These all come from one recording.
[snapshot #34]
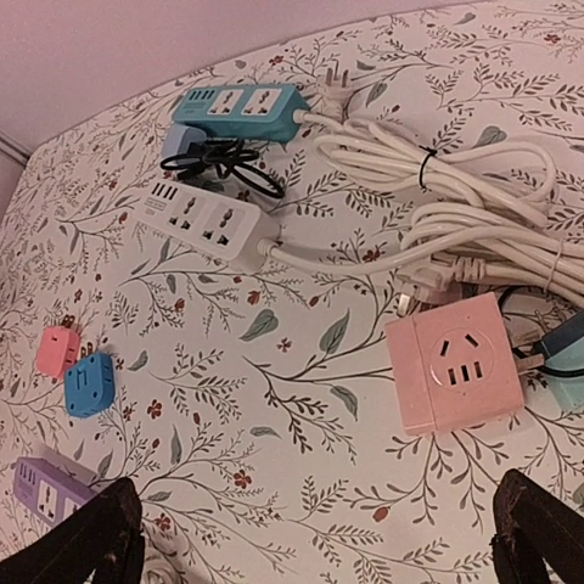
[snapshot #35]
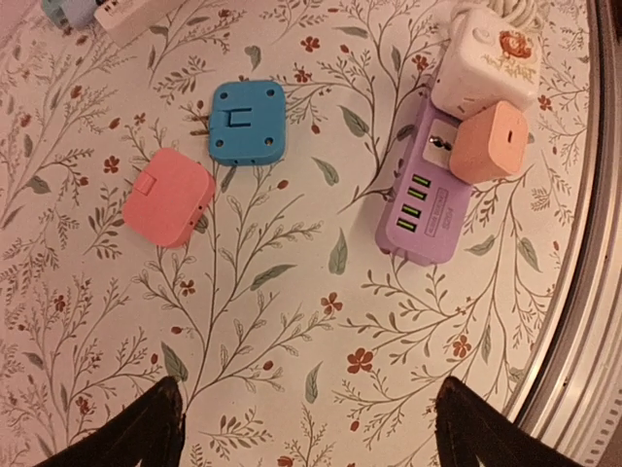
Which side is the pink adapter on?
left
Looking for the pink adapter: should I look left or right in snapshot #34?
right
